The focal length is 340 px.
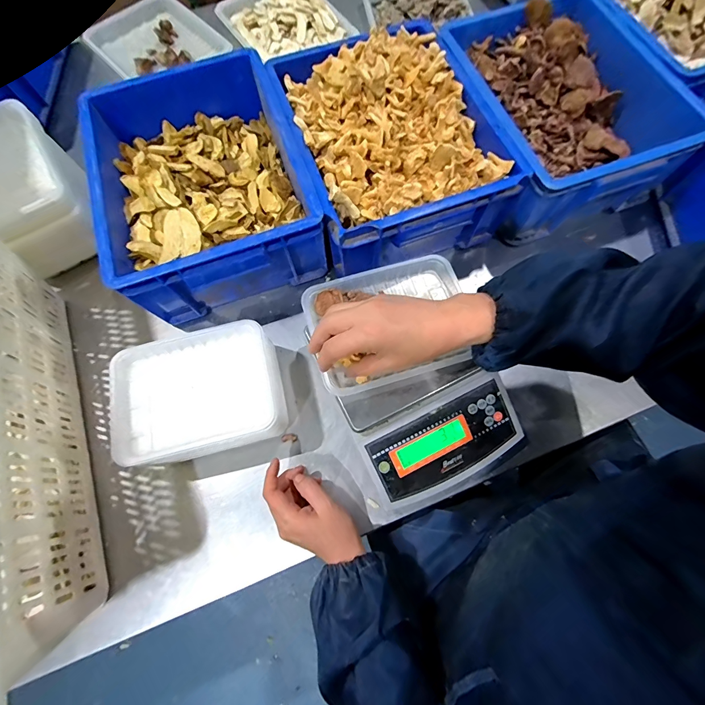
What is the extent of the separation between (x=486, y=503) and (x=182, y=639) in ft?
3.38

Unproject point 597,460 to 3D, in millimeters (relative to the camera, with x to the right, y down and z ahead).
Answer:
(325, 143, 452)

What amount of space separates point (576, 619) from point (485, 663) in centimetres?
6.3

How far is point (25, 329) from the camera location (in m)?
0.41

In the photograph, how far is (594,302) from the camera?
27.7 cm

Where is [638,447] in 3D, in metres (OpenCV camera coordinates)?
(0.394, 0.131, 0.471)

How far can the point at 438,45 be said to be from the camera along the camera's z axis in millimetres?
500

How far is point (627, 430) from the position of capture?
490mm

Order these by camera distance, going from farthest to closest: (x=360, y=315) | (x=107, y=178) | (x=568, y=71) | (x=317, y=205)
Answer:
(x=568, y=71)
(x=107, y=178)
(x=317, y=205)
(x=360, y=315)

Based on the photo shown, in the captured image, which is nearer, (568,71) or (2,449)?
(2,449)

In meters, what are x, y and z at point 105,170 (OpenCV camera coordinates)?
(-0.333, -0.245, 0.461)

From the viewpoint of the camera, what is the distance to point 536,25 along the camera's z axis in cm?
54.2

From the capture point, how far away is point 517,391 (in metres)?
0.46

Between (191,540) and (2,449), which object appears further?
(191,540)

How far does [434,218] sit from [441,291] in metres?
0.09

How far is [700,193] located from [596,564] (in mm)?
552

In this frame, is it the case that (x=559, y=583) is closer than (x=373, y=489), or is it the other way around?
(x=559, y=583)

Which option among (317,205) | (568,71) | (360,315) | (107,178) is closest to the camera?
(360,315)

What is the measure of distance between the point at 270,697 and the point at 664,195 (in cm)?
146.6

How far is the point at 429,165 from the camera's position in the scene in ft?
1.49

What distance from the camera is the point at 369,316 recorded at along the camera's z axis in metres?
0.29

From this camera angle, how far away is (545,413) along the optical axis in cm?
45.1

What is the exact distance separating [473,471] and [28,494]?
1.556ft
